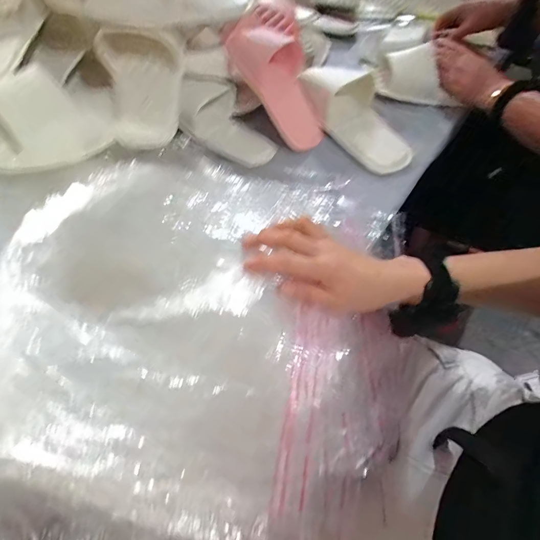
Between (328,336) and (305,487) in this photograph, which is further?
(328,336)

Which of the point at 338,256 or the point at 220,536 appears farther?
the point at 338,256

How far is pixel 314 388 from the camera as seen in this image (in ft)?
1.10

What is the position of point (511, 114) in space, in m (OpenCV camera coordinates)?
(0.386, -0.248, 0.570)

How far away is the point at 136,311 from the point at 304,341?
6.46 inches

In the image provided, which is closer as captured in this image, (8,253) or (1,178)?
(8,253)

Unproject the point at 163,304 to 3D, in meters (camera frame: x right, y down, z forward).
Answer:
(-0.103, 0.033, 0.347)

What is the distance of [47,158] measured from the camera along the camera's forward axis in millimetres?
394

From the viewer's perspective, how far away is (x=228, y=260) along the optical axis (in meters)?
0.40

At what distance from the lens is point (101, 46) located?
444mm

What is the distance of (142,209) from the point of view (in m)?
0.39

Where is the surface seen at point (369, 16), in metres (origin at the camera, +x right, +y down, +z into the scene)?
(0.214, -0.542, 0.763)

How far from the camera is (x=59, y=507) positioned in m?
0.25

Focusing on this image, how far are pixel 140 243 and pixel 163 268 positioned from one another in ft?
0.12

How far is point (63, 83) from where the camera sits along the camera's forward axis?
463 mm

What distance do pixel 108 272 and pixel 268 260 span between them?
16.4 cm

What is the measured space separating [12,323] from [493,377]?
56.4cm

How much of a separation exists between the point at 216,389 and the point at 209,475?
0.07 m

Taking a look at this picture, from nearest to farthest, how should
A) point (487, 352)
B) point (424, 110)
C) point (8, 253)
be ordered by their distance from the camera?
point (8, 253) → point (424, 110) → point (487, 352)

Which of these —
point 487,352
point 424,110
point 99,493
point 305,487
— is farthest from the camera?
point 487,352

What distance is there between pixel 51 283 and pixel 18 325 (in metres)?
0.05

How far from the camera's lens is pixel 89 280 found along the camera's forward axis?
0.34m

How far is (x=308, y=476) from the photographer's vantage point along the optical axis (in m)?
0.29
